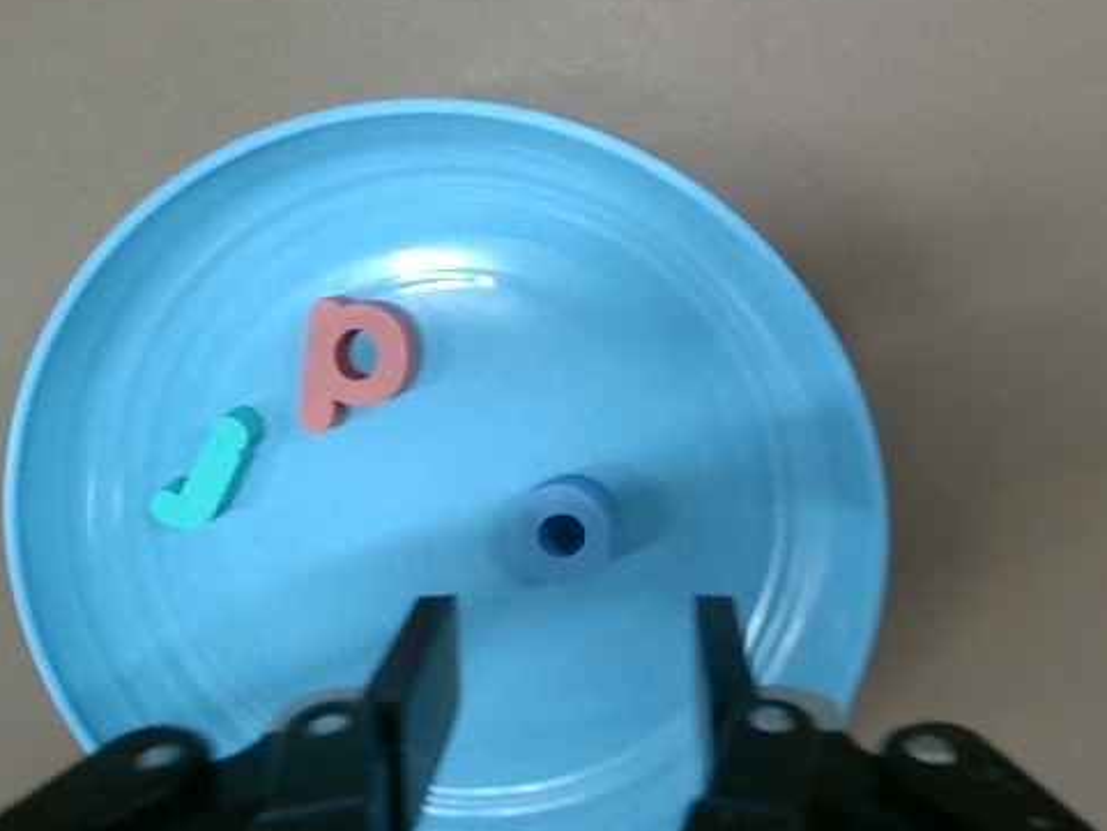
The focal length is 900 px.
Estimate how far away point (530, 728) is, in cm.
21.9
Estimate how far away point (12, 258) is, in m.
0.211
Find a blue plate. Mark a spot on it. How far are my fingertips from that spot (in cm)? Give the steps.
Where the fingertips would meet: at (572, 644), depth ≈ 16.4 cm
Blue plate: at (613, 332), depth ≈ 20.6 cm
Ahead = object depth - fingertip depth = 20.6 - 16.4 = 4.2 cm
Right of the fingertips ≈ 0.7 cm
Down from the fingertips ≈ -5.6 cm
Total distance = √(ahead² + right² + down²) = √(4.2² + 0.7² + (-5.6)²) = 7.0 cm
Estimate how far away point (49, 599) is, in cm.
20.2
